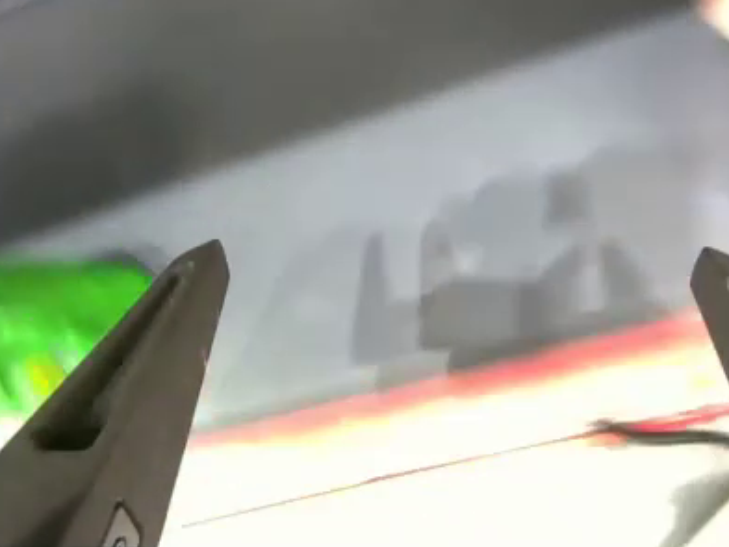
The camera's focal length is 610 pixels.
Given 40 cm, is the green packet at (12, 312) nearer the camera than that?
Yes.
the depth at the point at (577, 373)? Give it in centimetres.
24.6 cm.
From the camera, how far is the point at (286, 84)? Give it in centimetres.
33.4 cm.
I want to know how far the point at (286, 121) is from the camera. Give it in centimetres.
32.8 cm.
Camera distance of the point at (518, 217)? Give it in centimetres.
27.5 cm.
